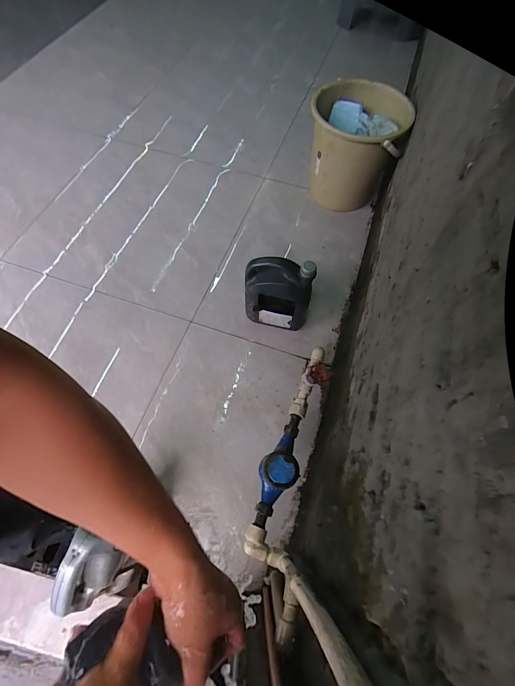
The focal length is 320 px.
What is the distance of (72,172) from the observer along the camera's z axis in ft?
4.538

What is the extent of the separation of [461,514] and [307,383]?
2.129 ft

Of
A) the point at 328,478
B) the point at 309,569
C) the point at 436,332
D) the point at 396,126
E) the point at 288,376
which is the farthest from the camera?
the point at 396,126

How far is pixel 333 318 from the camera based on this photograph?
1.206 meters

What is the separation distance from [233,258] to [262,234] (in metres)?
0.165

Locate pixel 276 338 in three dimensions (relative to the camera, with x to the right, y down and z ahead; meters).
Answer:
(0.067, -0.015, 1.137)

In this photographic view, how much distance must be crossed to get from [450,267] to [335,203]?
1.368 meters

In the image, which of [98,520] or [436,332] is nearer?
[98,520]

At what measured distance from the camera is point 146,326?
1.153 m

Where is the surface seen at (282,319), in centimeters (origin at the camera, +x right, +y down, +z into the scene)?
(8.4, -8.2, 109.6)

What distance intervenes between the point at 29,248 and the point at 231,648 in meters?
1.537

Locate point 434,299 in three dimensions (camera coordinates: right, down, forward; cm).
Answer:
(23.4, -5.7, 42.5)

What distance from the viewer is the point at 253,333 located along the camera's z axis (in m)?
1.144

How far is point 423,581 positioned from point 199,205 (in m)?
1.541

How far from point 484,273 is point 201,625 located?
425mm

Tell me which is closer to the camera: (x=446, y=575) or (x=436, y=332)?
(x=446, y=575)

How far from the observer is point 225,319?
3.816 ft

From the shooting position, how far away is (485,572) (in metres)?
0.198

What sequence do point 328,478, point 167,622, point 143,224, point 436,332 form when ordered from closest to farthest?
point 167,622 < point 436,332 < point 328,478 < point 143,224

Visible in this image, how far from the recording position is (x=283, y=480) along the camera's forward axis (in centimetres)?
70.0

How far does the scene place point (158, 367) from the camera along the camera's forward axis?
3.631 feet

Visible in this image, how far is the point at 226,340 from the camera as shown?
1.141 metres

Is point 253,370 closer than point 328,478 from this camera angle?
No
